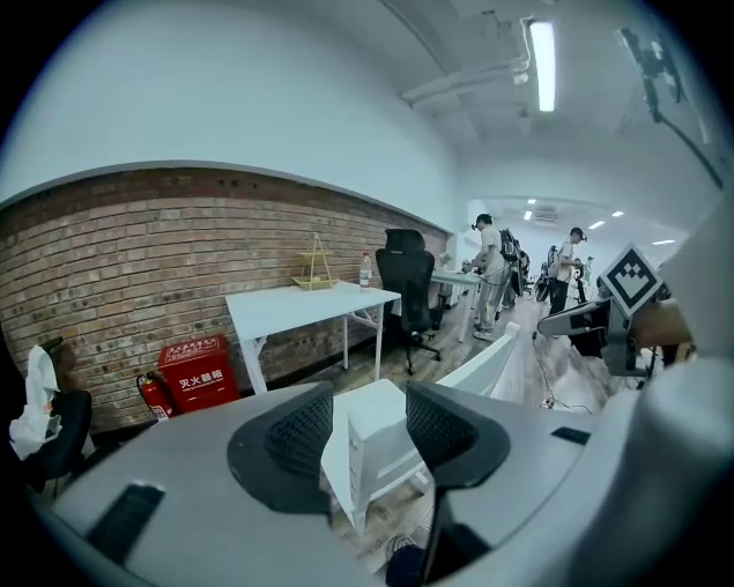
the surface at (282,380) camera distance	115.4 centimeters
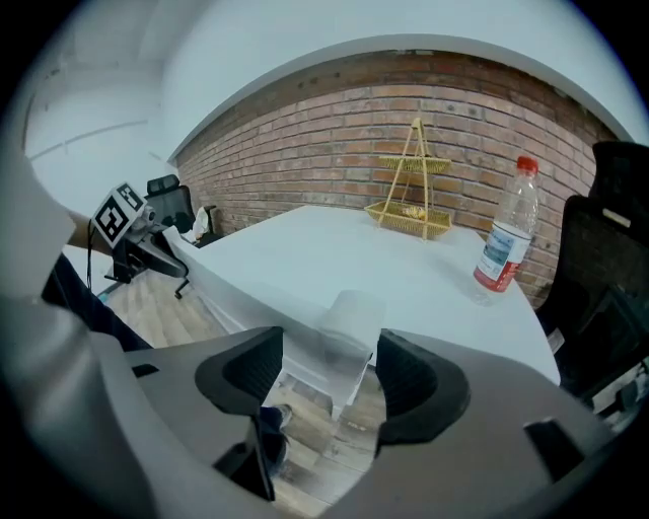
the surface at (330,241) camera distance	35.3 centimeters
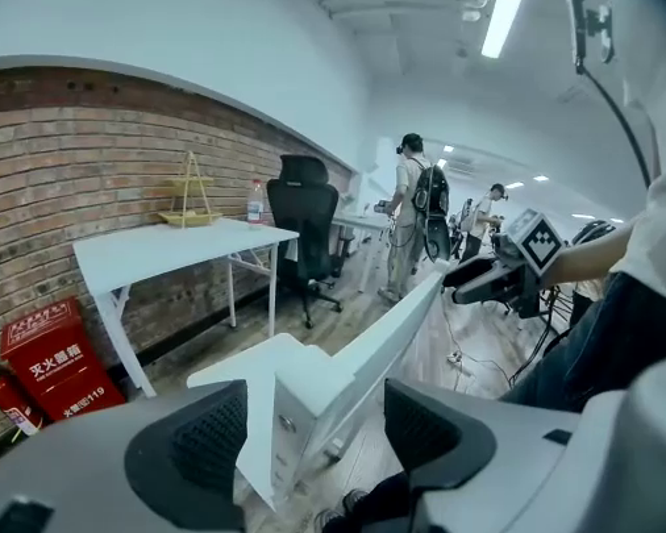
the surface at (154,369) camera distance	77.6 centimeters
